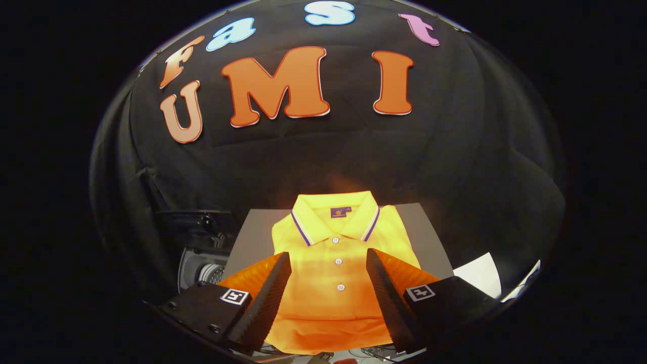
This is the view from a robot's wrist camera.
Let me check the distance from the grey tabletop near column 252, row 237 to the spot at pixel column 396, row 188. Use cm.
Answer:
approximately 73.6 centimetres
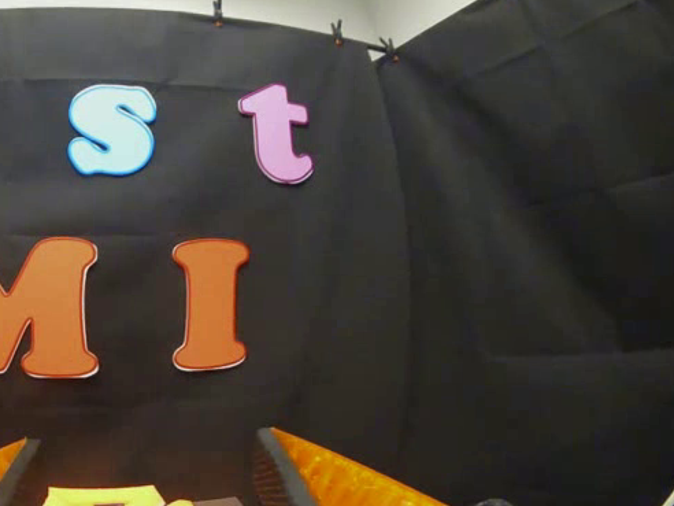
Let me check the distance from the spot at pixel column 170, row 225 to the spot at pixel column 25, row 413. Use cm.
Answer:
approximately 59.2 centimetres
